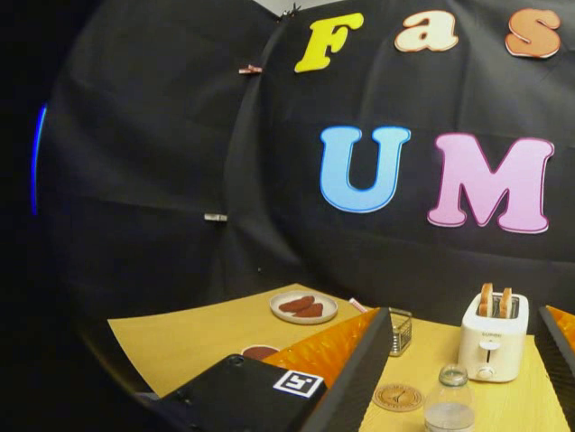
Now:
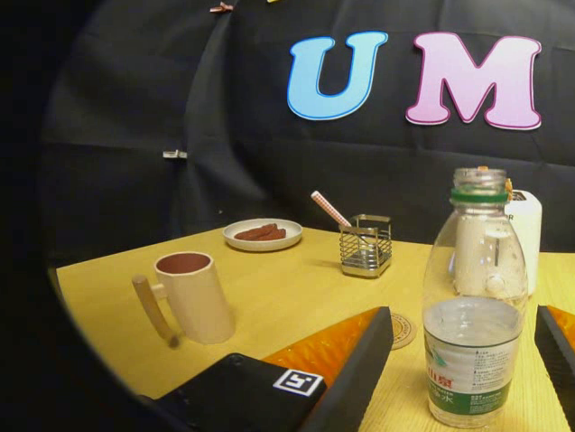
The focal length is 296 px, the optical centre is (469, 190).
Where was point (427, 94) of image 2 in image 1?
[446, 198]
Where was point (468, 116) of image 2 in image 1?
[482, 220]
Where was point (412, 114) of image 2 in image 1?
[432, 216]
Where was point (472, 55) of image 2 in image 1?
[488, 159]
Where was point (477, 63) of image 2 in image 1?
[492, 168]
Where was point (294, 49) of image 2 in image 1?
[324, 135]
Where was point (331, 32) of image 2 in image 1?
[358, 121]
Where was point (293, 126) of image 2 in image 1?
[327, 210]
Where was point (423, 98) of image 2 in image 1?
[443, 202]
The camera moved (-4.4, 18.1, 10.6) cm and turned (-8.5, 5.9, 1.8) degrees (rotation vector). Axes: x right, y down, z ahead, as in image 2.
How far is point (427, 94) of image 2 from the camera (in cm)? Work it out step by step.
Match in image 1: (446, 198)
Lens distortion: too large to triangulate
Depth ≈ 72.1 cm
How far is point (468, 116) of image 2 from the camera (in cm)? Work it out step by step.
Match in image 1: (482, 220)
Lens distortion: too large to triangulate
Depth ≈ 72.6 cm
